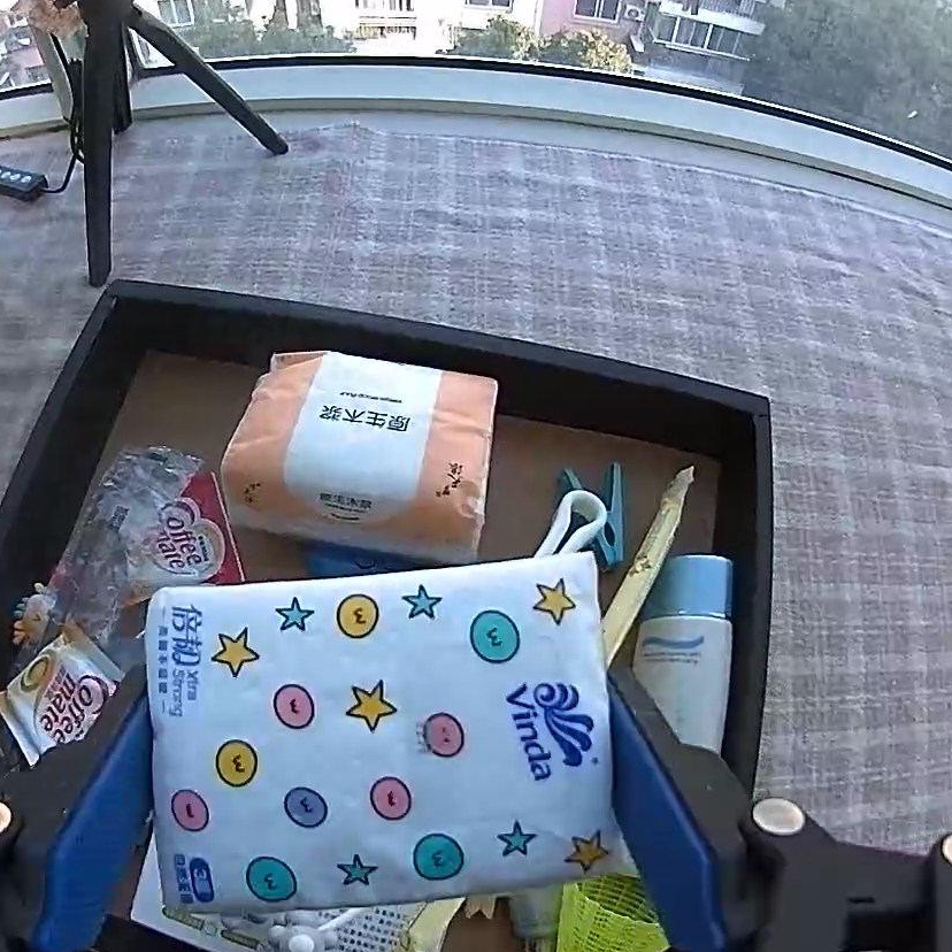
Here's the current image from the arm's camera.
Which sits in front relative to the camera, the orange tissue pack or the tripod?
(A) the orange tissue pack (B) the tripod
A

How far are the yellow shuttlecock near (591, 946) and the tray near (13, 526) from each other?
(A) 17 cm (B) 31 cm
B

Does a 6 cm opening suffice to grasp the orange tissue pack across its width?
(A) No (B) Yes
A

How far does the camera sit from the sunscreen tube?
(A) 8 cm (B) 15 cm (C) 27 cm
C

